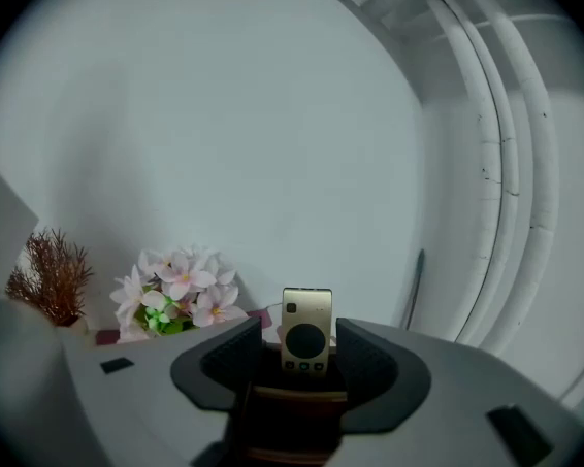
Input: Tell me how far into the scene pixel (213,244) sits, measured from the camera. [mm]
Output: roughly 288 mm
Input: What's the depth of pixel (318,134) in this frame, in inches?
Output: roughly 13.4 in
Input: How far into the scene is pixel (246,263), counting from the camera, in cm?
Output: roughly 32.5 cm
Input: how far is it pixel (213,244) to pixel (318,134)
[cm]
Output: roughly 34.2 cm
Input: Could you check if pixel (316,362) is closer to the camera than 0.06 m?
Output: no
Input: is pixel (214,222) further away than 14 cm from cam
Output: yes
